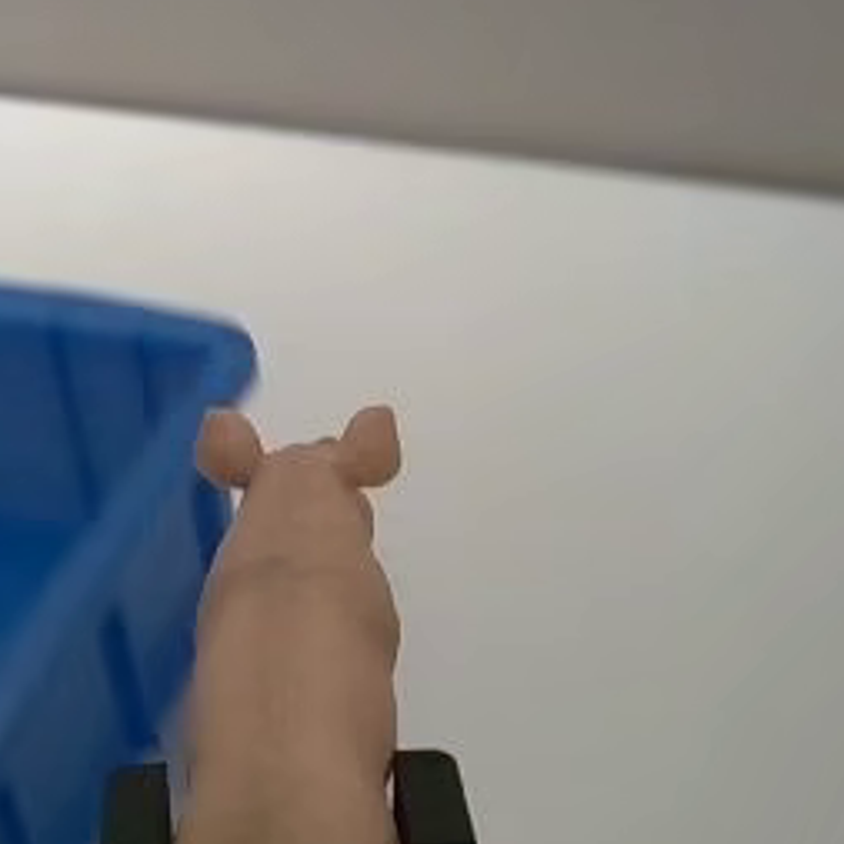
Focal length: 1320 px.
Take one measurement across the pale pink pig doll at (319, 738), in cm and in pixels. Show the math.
Actual size ≈ 2.6 cm
Endpoints: (191, 738), (395, 738)
Apparent size = 395 − 191 = 204 px
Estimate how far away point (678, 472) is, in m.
0.36
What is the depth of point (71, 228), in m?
0.49
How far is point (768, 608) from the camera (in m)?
0.32
